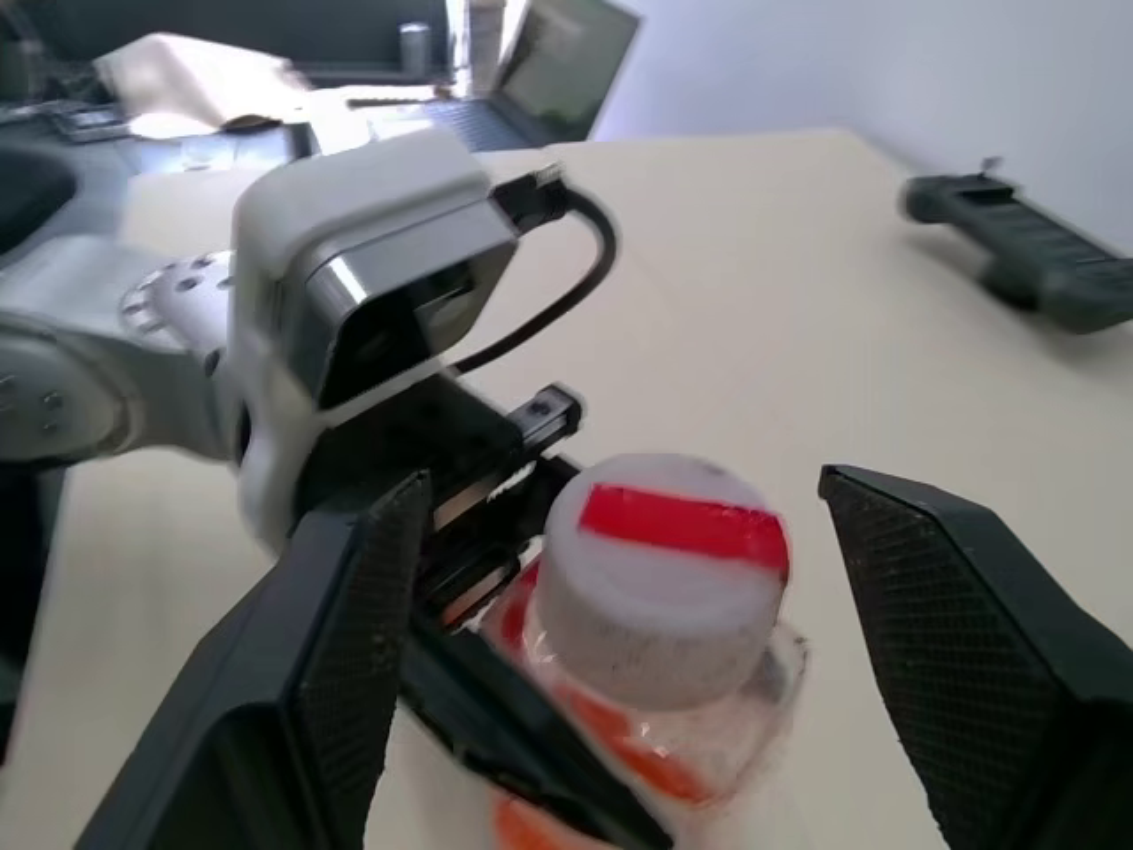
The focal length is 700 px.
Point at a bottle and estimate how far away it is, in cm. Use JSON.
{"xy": [643, 611], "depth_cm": 10.0}
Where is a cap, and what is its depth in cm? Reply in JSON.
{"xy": [662, 571], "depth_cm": 10.5}
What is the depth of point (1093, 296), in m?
0.461
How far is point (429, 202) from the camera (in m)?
0.124
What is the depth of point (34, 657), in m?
0.277
